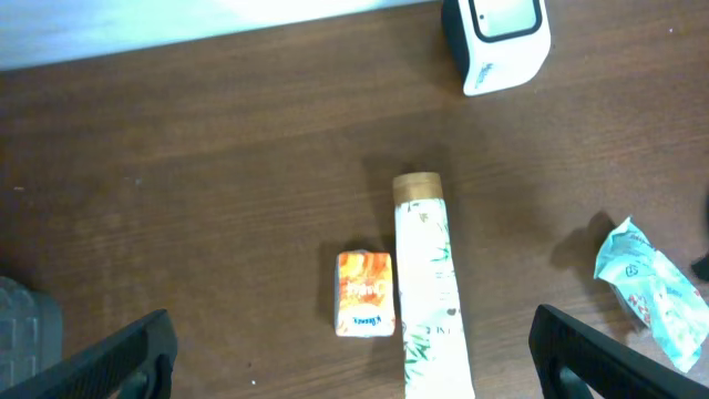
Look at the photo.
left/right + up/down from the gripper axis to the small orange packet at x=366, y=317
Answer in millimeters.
It's 10 mm right and 172 mm down.
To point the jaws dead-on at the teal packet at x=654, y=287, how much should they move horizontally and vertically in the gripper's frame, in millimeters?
The gripper should go 262 mm right and 133 mm down.
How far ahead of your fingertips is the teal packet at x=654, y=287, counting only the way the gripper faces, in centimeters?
17.6 cm along the approach axis.
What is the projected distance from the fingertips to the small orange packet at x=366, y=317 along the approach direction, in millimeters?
181 mm more.
